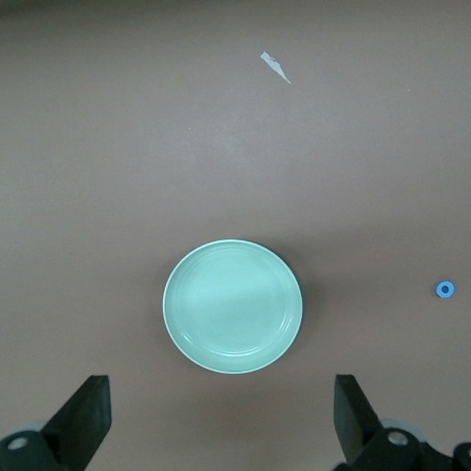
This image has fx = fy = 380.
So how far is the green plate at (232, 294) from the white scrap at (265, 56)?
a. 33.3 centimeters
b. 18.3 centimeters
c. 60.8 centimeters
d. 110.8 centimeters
a

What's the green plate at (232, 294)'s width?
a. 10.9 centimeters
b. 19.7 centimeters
b

